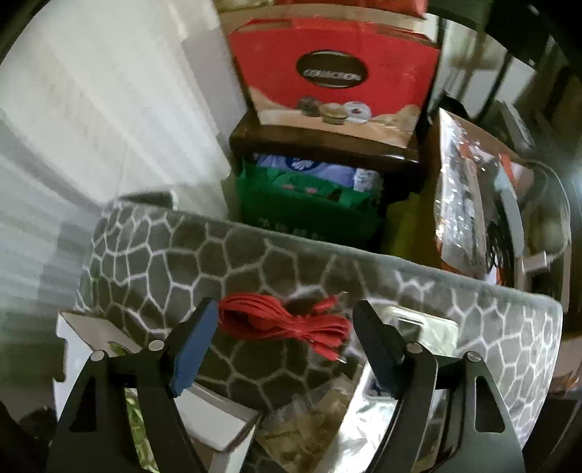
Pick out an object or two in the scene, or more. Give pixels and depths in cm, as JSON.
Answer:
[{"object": "grey patterned blanket", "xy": [182, 262], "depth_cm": 16.9}, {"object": "dark wooden stool", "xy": [327, 153], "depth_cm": 43.7}, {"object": "red gift bag", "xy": [335, 73], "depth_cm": 28.3}]

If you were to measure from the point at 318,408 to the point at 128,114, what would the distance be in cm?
37.9

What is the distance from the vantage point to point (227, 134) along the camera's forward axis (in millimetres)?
463

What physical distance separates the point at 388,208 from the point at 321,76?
1.168ft

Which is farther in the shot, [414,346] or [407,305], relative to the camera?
[407,305]

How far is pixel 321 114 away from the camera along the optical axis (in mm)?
383

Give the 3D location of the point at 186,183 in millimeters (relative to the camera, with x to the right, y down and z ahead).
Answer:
(-193, -109, 388)

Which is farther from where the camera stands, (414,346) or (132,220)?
(132,220)

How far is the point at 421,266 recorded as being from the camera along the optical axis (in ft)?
0.470

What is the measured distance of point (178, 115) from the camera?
0.286 m

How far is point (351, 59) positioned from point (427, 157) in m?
0.264

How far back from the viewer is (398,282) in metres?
0.140

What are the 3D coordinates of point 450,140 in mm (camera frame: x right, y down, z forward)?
(328, -201, 329)

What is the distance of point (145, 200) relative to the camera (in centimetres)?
27.0

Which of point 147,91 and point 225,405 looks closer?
point 225,405

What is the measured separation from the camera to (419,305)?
0.133m

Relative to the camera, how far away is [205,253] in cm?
16.8

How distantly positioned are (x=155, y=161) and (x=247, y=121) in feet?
0.842
